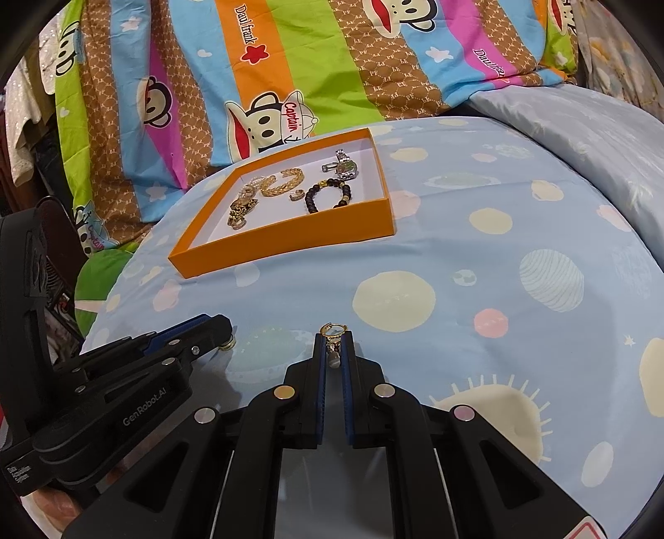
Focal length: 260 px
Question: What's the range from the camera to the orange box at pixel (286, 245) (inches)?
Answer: about 7.7 in

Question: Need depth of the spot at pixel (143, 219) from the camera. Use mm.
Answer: about 545 mm

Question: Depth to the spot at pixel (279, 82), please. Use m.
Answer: about 0.454 m

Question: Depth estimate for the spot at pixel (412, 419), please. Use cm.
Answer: about 6.4 cm

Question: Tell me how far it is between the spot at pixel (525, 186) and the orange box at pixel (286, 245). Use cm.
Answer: about 22.7 cm

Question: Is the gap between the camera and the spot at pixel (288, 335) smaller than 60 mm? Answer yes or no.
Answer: no

